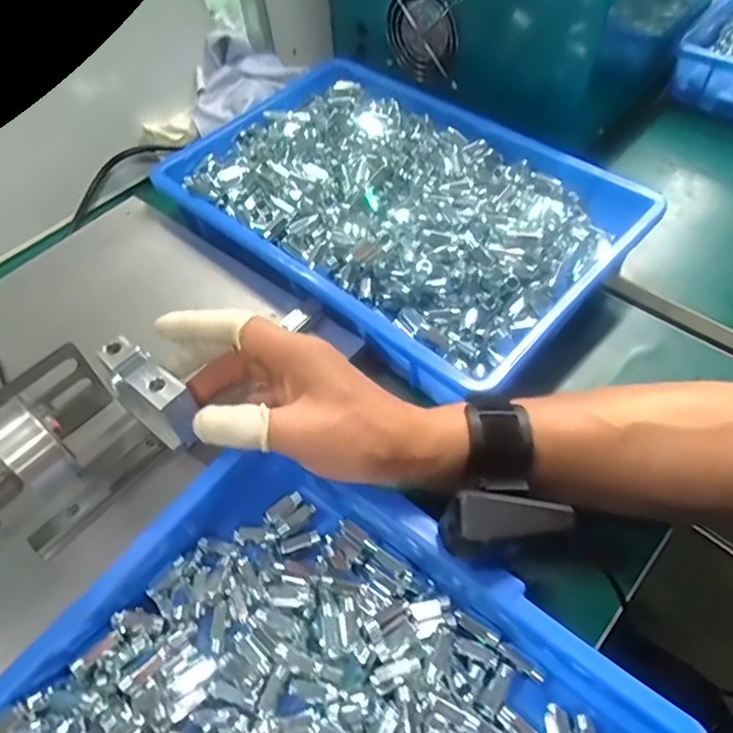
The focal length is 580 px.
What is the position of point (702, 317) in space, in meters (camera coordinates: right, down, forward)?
(0.266, -0.039, 0.463)

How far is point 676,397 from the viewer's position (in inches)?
13.09

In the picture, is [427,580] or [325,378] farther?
[427,580]

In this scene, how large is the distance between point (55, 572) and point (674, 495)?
1.185 feet

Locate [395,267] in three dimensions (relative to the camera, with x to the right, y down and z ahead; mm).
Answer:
(22, -74, 438)

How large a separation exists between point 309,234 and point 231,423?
0.680 feet

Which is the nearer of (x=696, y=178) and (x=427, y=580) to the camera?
(x=427, y=580)

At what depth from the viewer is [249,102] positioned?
1.902 feet

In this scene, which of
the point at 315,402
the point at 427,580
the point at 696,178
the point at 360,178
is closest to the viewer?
the point at 315,402

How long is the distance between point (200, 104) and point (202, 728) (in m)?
0.534

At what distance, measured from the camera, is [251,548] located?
1.196 ft

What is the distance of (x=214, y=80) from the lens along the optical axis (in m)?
0.576

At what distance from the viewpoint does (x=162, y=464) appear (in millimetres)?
376

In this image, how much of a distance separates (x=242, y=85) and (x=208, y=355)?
0.378m

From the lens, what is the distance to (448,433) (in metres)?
0.321

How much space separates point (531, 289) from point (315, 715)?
0.310 metres

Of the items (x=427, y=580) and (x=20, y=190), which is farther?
(x=20, y=190)

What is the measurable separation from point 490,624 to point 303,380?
0.173m

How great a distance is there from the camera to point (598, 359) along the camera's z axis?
0.437 m

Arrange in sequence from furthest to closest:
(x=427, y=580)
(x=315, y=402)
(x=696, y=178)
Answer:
(x=696, y=178)
(x=427, y=580)
(x=315, y=402)

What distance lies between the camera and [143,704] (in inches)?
12.00

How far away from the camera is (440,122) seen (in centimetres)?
53.6

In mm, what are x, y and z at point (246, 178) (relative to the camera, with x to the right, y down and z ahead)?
(-103, -160, 499)
